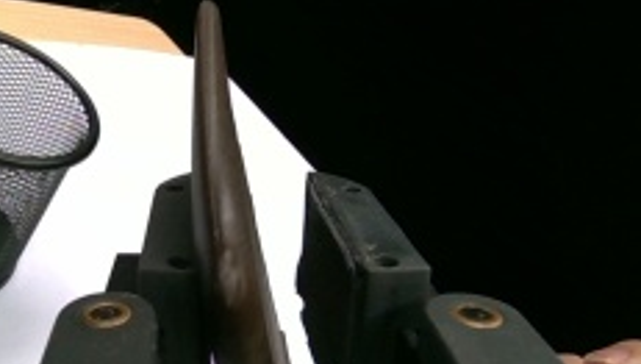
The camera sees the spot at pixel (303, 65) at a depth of 133 centimetres.
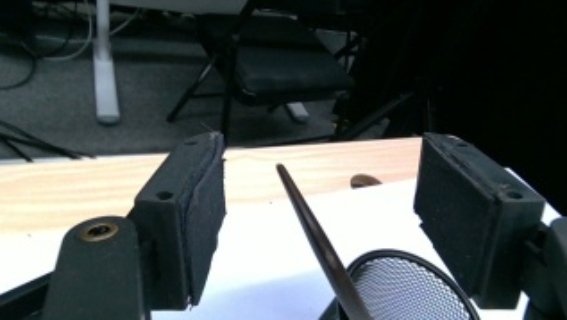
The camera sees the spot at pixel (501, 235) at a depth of 8 centimetres.
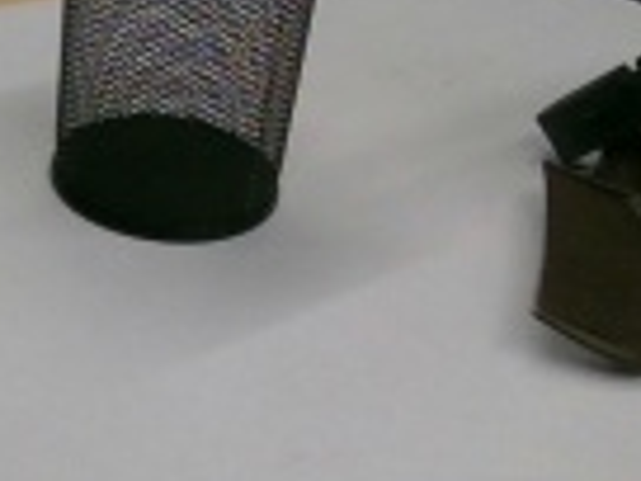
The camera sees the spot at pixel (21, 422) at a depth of 26 centimetres.
